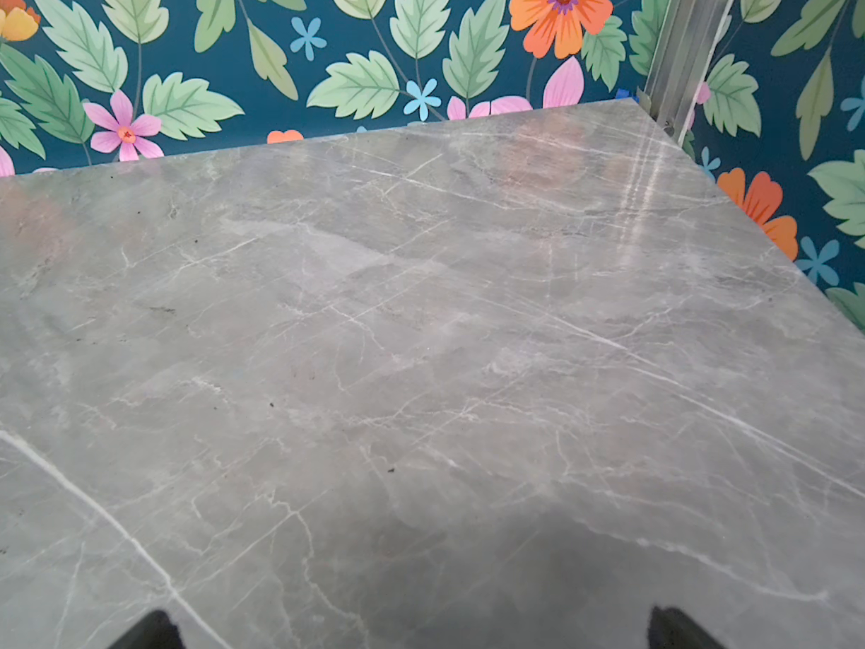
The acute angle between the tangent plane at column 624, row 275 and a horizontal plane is 0°.
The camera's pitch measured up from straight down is 45°.
